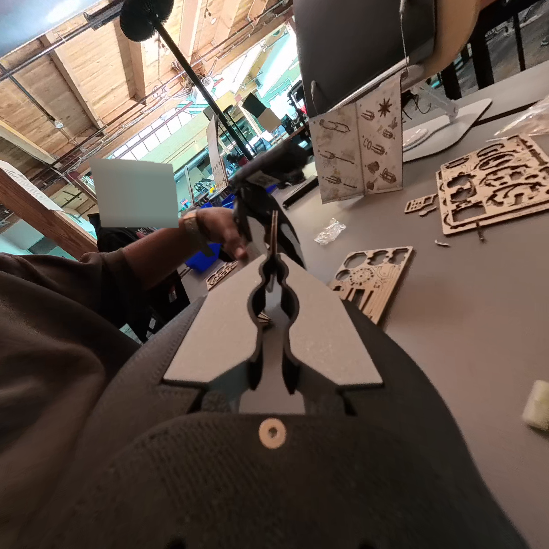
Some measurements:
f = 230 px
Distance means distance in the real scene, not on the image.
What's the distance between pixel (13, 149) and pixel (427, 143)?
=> 6.441m
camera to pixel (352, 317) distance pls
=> 0.086m
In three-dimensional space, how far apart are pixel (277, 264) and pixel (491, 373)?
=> 0.162m
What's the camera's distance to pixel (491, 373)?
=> 0.153m
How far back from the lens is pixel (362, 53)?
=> 0.389m
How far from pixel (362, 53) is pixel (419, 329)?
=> 0.461m
